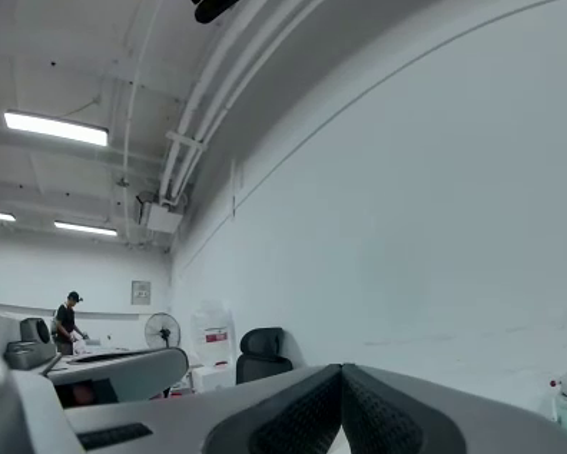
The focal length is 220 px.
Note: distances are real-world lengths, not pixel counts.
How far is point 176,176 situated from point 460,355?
10.298 ft

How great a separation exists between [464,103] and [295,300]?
112.6cm

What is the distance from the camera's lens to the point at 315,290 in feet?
3.17

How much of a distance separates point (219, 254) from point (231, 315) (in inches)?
27.55

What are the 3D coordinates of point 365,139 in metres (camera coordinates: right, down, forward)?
(0.347, -0.400, 0.895)

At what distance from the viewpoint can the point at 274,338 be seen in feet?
3.43

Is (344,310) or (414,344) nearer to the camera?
(414,344)

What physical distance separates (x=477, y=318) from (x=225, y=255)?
2.02 m

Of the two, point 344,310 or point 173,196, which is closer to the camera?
point 344,310

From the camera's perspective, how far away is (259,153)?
186.8cm

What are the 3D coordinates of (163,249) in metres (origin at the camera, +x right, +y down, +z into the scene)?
(-3.467, 0.576, 6.150)

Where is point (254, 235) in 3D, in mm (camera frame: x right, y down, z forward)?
(-217, 61, 1631)

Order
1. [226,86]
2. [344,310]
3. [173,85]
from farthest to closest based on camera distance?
[173,85], [226,86], [344,310]

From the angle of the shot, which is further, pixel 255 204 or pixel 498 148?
pixel 255 204

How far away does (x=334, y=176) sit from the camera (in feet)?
3.34

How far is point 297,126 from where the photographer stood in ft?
4.71

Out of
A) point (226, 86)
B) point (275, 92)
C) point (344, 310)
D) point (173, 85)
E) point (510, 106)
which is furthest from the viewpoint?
point (173, 85)

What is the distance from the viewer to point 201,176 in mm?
3663

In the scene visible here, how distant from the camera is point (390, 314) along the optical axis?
2.063 ft

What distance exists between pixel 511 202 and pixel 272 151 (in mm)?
1534

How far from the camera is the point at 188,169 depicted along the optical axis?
255.7 centimetres

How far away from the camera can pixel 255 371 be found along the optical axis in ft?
3.48

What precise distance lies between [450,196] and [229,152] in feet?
8.35
